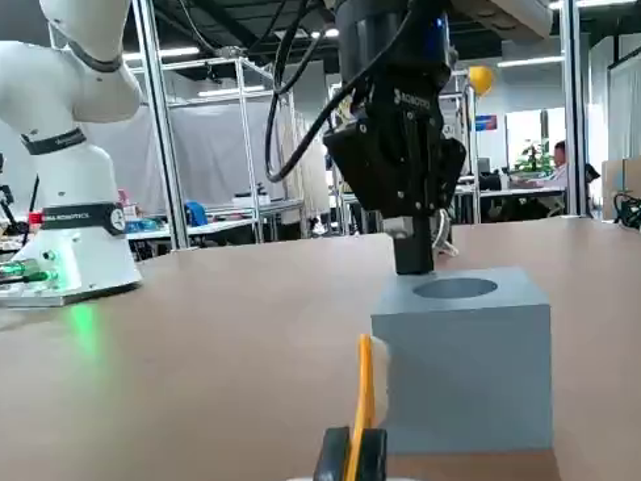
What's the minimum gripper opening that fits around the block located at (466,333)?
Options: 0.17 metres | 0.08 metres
0.08 metres

